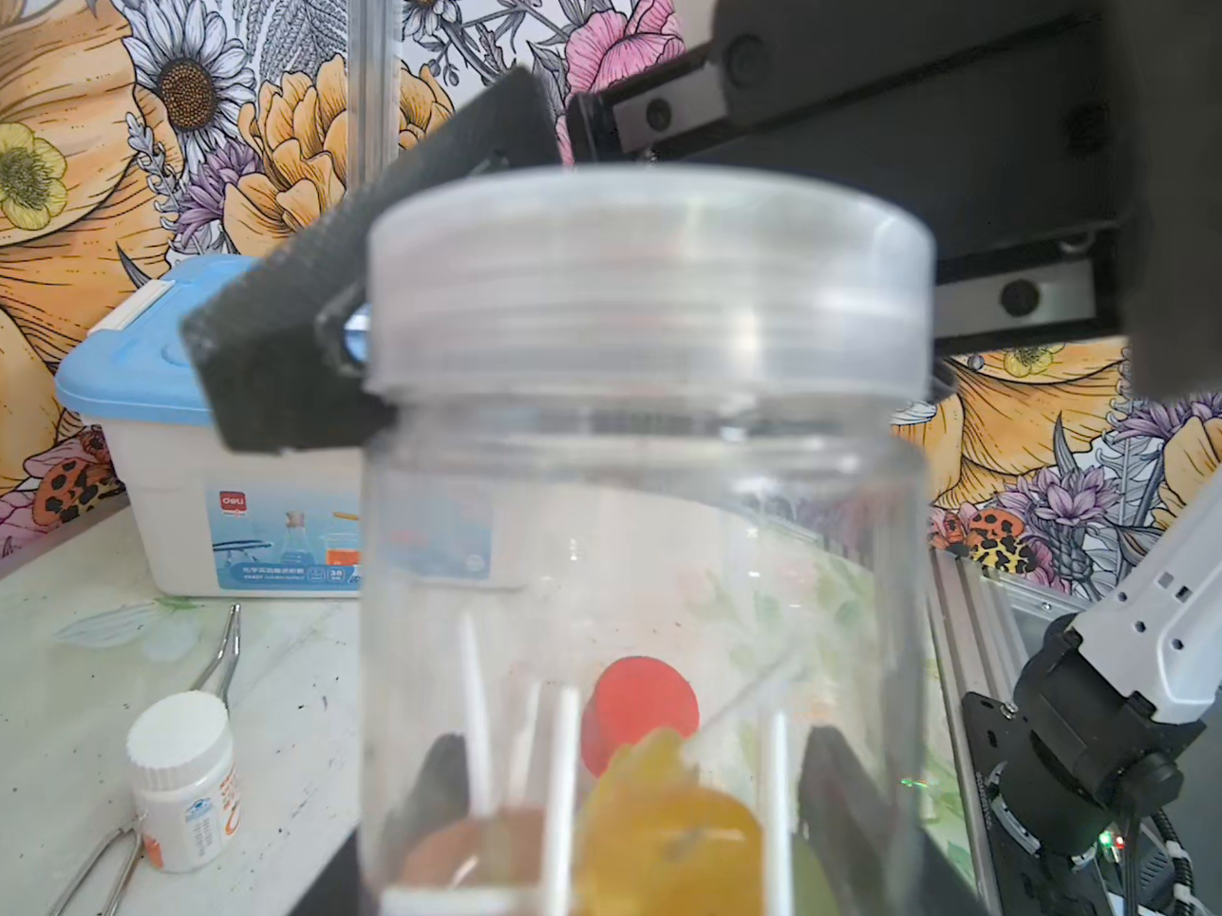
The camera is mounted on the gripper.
**The jar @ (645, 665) is the target. Which way does the small white bottle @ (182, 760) have to move in the image to reach it, right or left?
1: left
2: right**
2

**The jar doesn't move. Which way, right or left, does the blue-lidded box @ (253, 523) need to travel in the image to reach it?
1: right
2: left**
1

**Direction in the image for moving the blue-lidded box @ (253, 523) to the small white bottle? Select up or down.
1: up
2: down**
2

**If a person carried the blue-lidded box @ (253, 523) to the small white bottle, would they be moving it farther from the camera or closer to the camera?
1: closer
2: farther**
1

**Moving the jar so it sits at the small white bottle: farther from the camera, or closer to the camera?
1: farther
2: closer**
1

